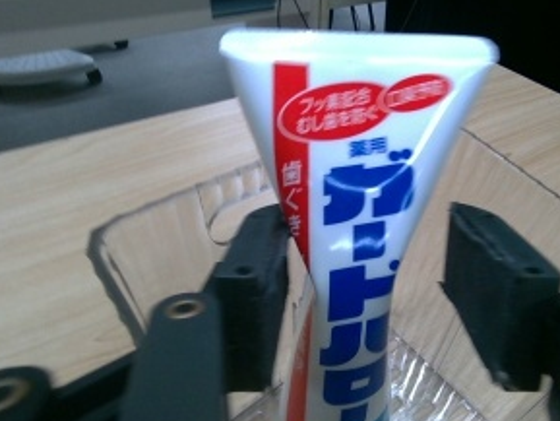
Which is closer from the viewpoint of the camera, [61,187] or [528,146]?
[61,187]

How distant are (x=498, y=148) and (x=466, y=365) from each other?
20.1 cm

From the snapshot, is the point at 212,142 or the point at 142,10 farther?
the point at 142,10

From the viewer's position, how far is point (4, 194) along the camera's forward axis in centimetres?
28.8

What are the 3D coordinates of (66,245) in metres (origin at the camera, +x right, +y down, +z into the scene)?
(-0.121, 0.020, 0.254)

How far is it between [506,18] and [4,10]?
1.16m

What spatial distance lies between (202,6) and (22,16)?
452 mm

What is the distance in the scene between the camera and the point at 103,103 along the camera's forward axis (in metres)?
1.64

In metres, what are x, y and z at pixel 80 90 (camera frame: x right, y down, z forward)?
(-0.769, -0.468, 1.722)

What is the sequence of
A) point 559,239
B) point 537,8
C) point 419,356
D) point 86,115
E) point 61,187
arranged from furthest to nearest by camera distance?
1. point 86,115
2. point 537,8
3. point 61,187
4. point 419,356
5. point 559,239

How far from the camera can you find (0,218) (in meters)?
0.27

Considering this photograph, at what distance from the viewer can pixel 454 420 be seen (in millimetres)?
171

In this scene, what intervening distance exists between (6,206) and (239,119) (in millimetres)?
173

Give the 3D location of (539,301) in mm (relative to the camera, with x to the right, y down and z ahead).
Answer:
(44, 15, 66)

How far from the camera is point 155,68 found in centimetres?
186.4

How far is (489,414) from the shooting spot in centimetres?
17.1

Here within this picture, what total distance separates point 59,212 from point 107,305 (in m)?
0.09

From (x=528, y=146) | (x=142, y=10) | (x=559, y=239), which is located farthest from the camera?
(x=142, y=10)

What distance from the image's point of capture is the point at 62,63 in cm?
162.8

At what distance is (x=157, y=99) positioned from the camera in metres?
1.66

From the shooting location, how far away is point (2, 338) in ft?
0.69

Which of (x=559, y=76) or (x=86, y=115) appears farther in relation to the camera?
(x=86, y=115)

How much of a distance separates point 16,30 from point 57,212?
1.09 metres
